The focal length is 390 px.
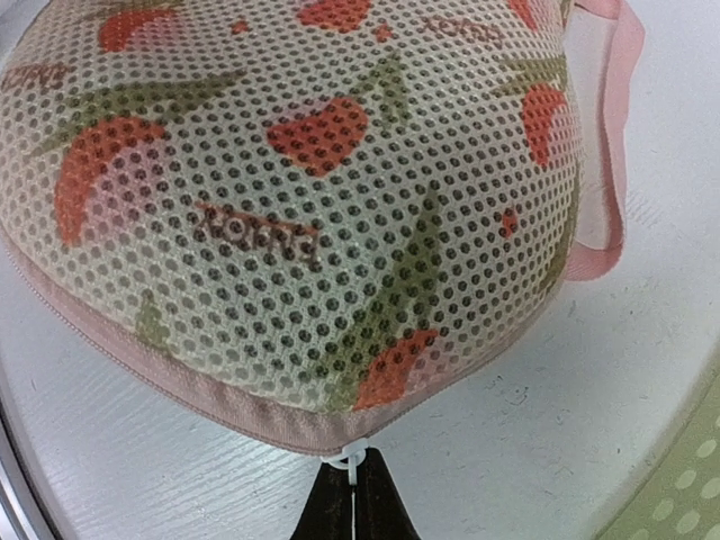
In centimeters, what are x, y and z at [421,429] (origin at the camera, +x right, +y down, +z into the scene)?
(2.4, 5.6, 12.8)

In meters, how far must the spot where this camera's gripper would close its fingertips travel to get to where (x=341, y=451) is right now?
0.011

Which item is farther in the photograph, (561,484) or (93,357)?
(93,357)

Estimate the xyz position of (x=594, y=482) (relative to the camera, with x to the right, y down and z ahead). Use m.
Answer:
(0.097, 0.084, 0.118)

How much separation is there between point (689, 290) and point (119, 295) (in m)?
0.209

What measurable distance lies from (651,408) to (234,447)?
17.0cm

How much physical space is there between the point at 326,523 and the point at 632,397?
13.4cm

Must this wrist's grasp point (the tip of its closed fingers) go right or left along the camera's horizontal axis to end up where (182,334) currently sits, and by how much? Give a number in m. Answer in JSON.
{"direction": "left", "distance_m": 0.035}

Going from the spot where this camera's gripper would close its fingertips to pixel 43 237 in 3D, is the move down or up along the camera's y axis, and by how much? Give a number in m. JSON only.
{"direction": "up", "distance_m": 0.059}

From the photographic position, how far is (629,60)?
0.495 feet

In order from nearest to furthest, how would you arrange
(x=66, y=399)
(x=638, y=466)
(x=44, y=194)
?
(x=44, y=194) → (x=638, y=466) → (x=66, y=399)

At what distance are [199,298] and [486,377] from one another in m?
0.102

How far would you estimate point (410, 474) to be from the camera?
0.409ft

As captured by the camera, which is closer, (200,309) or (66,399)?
(200,309)

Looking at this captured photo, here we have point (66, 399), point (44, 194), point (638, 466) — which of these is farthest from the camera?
point (66, 399)

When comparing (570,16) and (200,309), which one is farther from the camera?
(570,16)

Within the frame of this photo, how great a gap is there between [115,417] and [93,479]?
0.036m

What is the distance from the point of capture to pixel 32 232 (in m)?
0.067

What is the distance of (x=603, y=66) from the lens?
0.472 feet

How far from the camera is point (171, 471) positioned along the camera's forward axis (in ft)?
0.423

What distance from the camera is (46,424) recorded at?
0.135m

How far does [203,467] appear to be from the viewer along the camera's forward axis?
0.129 metres

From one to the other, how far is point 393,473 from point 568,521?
0.254 feet

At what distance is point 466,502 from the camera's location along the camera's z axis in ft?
0.396

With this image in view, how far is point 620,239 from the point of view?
0.136 meters

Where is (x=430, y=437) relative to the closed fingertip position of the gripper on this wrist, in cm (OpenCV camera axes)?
(2.7, 0.8, 3.3)

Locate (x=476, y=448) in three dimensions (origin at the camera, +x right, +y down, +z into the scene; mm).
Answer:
(45, 64, 125)
